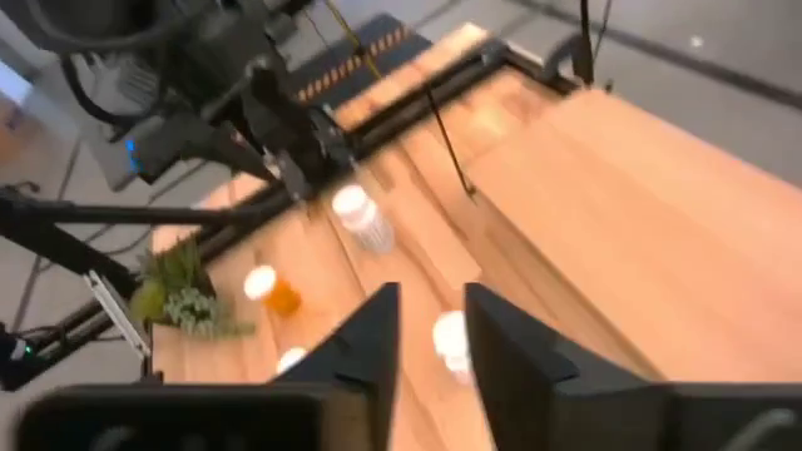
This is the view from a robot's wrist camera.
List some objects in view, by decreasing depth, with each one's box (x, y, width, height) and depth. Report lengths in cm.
1. green succulent plant: [164, 287, 90, 53]; 57.1 cm
2. green succulent plant: [140, 239, 64, 53]; 56.8 cm
3. orange pill bottle: [244, 266, 57, 51]; 51.6 cm
4. white bottle: [332, 184, 61, 69]; 49.6 cm
5. white bottle: [432, 311, 40, 74]; 36.2 cm

